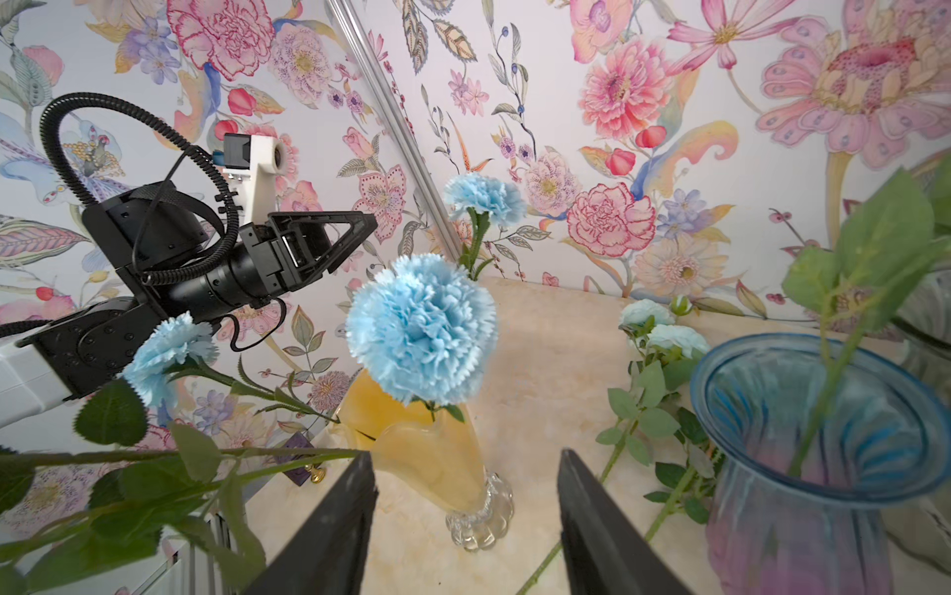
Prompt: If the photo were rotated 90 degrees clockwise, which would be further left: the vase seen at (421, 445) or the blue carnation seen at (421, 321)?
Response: The vase

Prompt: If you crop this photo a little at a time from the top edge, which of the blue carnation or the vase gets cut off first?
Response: The blue carnation

